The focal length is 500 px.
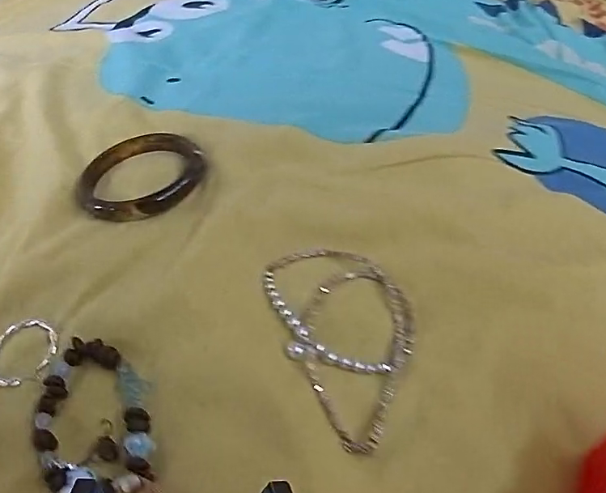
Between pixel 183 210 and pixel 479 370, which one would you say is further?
pixel 183 210

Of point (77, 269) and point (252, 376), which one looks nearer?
point (252, 376)

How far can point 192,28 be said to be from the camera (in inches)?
17.88

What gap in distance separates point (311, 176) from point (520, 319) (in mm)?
133

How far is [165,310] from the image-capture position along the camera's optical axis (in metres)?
0.22

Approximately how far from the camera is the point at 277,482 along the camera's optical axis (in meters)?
0.10

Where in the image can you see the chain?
[345,342]

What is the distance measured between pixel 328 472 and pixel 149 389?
8.0 centimetres

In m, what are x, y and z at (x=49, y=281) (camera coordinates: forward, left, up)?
(0.231, 0.127, -0.014)

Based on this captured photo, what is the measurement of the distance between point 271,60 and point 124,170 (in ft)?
0.56

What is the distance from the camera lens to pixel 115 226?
0.839ft

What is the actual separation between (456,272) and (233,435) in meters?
0.13

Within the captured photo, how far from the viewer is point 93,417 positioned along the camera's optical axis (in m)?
0.18

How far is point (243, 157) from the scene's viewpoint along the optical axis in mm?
290

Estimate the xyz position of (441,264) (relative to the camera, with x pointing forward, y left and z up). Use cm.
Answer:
(23.8, -6.7, -0.6)

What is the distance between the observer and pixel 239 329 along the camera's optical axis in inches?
8.28

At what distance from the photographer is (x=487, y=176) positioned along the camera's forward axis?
283 mm

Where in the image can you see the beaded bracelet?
[93, 422]

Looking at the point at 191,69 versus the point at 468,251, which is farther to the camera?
the point at 191,69
